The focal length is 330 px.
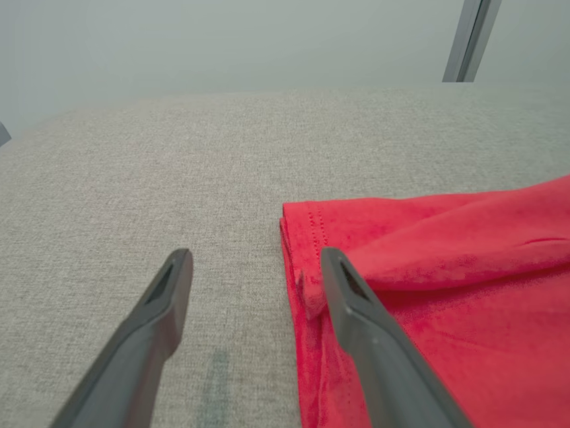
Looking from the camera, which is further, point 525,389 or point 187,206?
point 187,206

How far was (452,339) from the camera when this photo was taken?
5.24 inches

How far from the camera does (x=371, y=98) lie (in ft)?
1.058

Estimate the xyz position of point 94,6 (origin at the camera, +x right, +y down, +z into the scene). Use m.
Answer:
(-0.302, -0.331, 0.488)

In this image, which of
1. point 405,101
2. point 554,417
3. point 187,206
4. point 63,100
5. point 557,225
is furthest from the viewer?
point 63,100

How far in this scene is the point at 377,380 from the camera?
6.9 centimetres

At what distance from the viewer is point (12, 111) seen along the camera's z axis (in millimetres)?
615

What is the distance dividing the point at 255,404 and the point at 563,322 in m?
0.128

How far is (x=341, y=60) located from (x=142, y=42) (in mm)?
340

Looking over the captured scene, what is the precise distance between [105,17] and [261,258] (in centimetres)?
54.9

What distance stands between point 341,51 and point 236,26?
0.180m

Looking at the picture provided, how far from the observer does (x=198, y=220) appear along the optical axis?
196 millimetres

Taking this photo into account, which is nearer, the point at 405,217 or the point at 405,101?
the point at 405,217

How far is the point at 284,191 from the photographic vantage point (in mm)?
210

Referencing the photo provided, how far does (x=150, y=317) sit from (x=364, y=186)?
0.163 meters

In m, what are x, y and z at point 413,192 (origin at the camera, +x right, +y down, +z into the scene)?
(0.077, -0.013, 0.204)

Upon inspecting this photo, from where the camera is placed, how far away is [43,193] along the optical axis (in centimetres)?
23.1

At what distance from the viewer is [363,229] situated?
160mm

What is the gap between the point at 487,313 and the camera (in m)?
0.138

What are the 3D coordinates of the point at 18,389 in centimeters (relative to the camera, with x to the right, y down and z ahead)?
(-11.5, 7.6, 13.0)

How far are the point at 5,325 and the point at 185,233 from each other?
0.100 meters

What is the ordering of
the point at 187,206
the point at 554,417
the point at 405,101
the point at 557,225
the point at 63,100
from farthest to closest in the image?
the point at 63,100, the point at 405,101, the point at 187,206, the point at 557,225, the point at 554,417

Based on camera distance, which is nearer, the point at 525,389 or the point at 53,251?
the point at 525,389
